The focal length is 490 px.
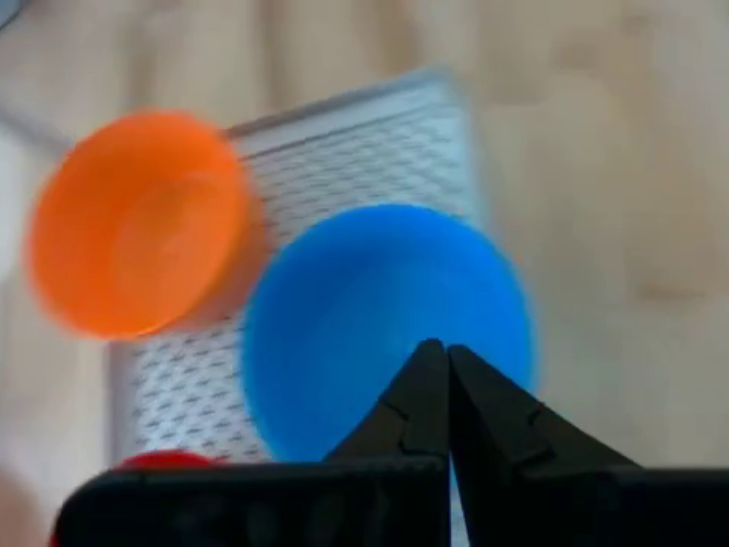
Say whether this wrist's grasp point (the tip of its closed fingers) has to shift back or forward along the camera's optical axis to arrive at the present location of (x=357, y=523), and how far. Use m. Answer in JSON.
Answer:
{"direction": "back", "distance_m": 0.071}

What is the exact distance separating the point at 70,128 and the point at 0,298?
12.1cm

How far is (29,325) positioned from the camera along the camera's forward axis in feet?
1.038

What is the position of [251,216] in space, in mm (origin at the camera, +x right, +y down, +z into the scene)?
(-54, -28, 244)

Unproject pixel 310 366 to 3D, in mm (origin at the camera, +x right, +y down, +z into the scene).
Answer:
(-26, 45, 241)

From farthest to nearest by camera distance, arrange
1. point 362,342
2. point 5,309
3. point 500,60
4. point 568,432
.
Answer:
point 5,309 > point 500,60 > point 362,342 > point 568,432

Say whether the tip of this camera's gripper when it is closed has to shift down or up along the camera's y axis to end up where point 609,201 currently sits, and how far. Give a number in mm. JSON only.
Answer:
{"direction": "up", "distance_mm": 57}

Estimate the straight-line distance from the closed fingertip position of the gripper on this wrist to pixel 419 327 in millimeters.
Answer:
132

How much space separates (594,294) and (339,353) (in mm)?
128

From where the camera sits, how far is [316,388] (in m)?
0.239

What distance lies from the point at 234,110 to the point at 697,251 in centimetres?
27.4

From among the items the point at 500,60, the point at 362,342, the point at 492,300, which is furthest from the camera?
the point at 500,60

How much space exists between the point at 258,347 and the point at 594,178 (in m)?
0.184

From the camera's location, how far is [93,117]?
348 millimetres

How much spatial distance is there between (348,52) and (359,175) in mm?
85

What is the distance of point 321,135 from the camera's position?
0.293 m

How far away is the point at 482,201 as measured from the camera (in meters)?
0.256

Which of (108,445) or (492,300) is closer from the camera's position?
(492,300)

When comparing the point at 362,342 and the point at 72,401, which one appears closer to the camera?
the point at 362,342

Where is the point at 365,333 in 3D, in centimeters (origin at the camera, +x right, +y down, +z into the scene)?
(0.1, 3.0, 24.5)

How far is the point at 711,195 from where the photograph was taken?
0.225m

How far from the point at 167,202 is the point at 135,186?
19mm

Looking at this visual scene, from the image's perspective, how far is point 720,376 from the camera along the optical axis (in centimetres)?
20.4

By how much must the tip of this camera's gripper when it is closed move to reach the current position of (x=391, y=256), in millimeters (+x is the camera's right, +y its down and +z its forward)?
(-6, -29, 131)

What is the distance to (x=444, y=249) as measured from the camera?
0.221 meters

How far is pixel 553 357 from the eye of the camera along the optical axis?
226 mm

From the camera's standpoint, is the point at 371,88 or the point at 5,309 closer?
the point at 371,88
